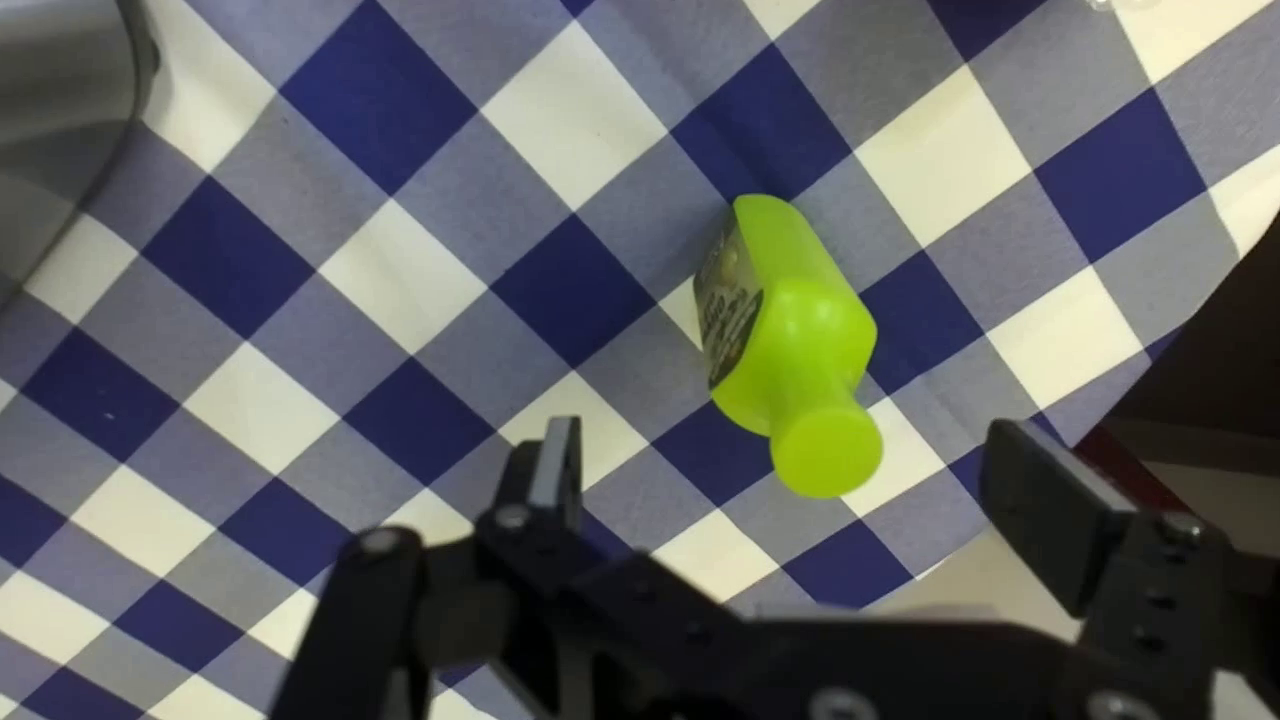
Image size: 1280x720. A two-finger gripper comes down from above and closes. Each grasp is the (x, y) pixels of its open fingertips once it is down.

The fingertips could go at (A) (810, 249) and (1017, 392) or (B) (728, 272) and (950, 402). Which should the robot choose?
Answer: B

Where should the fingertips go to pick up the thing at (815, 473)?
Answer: [[654, 390], [948, 355]]

